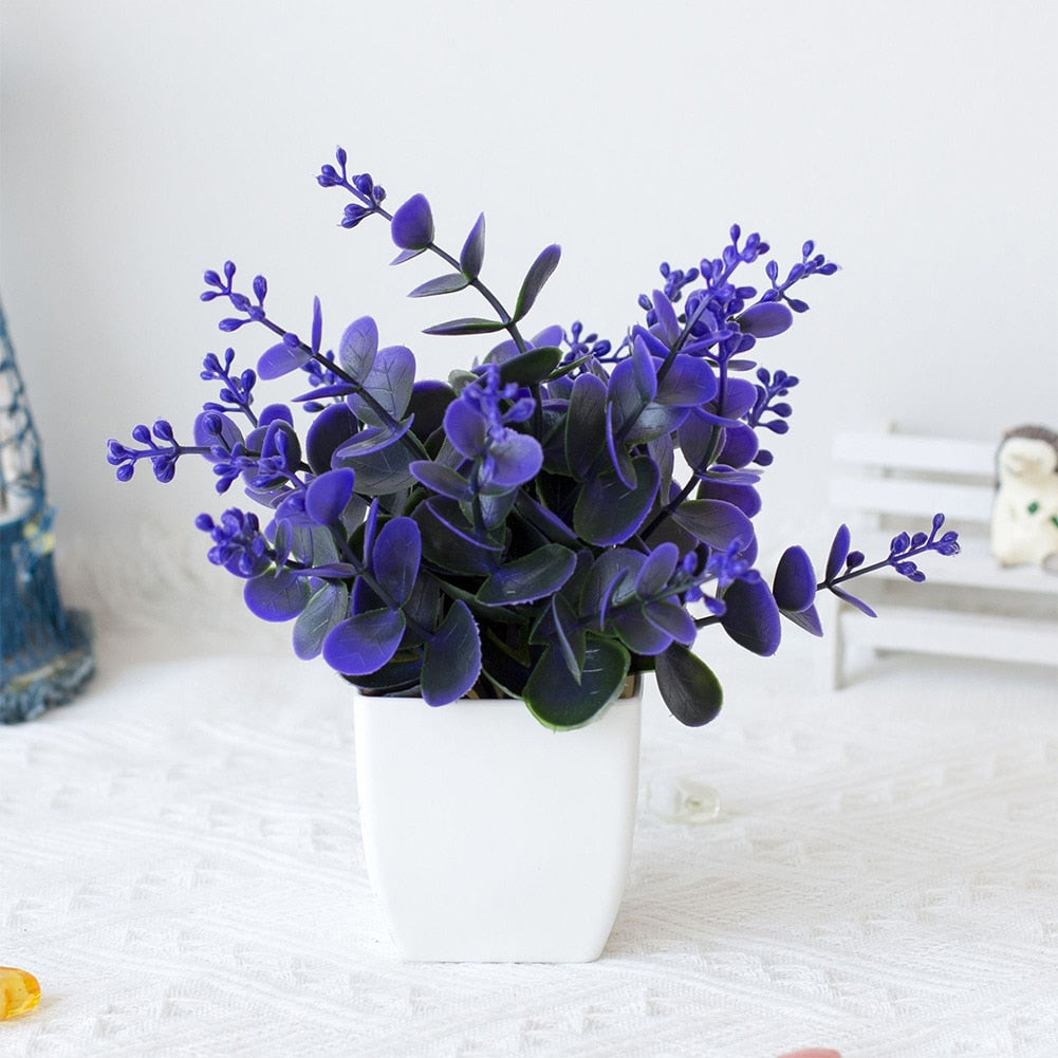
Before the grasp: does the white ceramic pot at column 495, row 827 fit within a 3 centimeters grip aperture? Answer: no
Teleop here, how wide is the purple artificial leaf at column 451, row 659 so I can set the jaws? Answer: 1.2 centimeters
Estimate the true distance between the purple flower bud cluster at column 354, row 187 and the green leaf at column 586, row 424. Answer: 6.8 centimeters
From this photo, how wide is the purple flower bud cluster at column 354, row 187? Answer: 1.3 centimeters
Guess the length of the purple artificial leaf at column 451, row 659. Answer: 2.2 centimeters
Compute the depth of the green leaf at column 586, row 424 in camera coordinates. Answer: 42.6 centimeters
